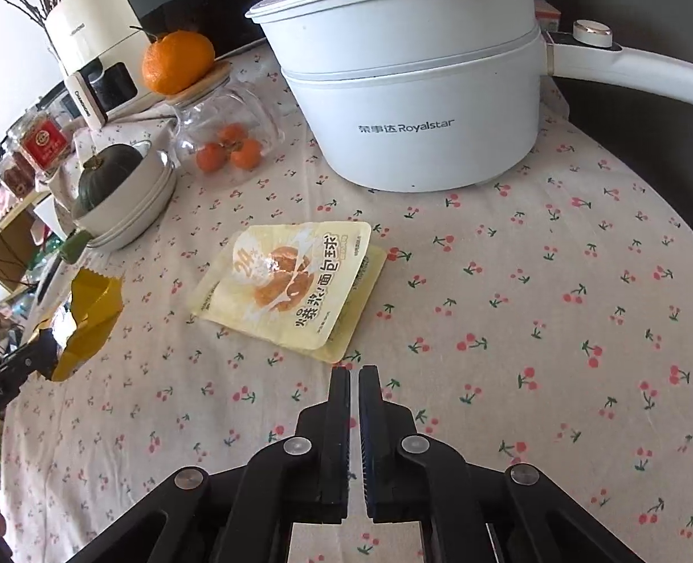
- Please report the distance between the lens and the white Royalstar pot at [408, 109]. In m, please.
- 0.203m.
- Please verify whether the lens is less than 0.2m from the pale yellow bread-ball pouch at [293, 280]. (yes/no)
- No.
- What's the depth to the surface at [384, 390]? In m, please.
- 0.198m.
- Could you work out the distance between the surface at [207, 127] and the white Royalstar pot at [408, 109]? In m, please.
- 0.246m.
